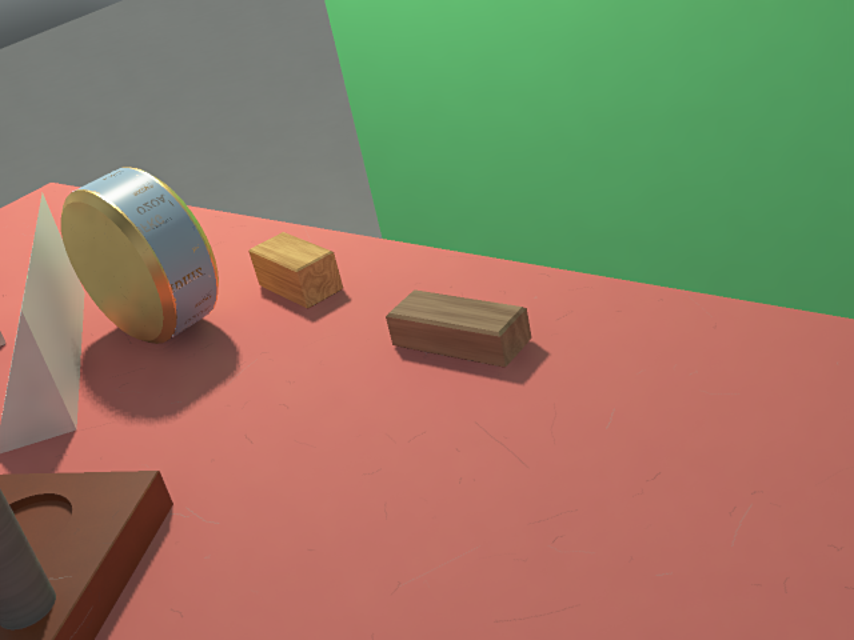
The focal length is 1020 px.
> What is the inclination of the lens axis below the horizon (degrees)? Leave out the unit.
30
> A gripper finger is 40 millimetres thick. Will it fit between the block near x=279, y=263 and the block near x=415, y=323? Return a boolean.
True
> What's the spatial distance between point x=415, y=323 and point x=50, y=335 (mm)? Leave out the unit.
169
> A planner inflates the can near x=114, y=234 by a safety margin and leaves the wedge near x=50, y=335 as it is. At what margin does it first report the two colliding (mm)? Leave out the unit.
9
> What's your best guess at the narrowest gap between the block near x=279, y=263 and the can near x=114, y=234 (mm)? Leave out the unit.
31
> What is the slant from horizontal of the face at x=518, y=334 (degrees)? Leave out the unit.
90
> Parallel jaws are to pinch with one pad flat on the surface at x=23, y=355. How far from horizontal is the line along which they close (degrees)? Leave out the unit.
0
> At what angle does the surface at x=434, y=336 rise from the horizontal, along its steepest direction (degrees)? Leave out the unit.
90
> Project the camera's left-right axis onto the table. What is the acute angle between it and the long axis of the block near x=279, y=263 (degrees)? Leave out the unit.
49
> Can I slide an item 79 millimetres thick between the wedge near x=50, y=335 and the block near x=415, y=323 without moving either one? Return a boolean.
True
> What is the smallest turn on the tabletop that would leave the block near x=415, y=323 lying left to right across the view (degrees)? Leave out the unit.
33
